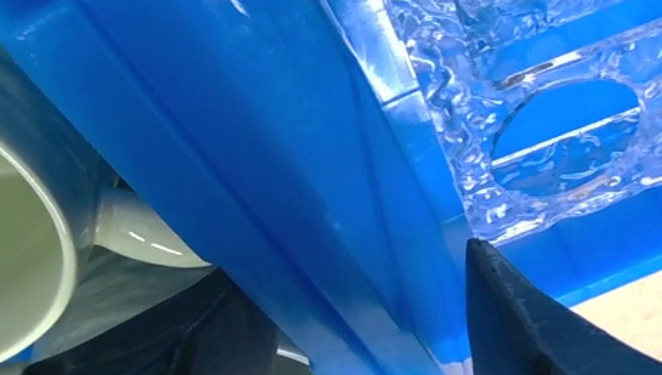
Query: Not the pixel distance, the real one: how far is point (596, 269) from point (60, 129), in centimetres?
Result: Just about 18.5 centimetres.
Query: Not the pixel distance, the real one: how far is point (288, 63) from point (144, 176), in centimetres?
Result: Just about 2.7 centimetres.
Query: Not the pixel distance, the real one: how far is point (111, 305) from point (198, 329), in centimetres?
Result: Just about 8.5 centimetres.
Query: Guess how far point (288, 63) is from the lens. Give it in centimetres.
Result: 9.6 centimetres or so.
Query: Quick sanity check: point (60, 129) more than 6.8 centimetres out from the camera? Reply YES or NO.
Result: YES
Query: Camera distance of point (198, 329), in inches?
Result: It's roughly 3.6 inches from the lens.
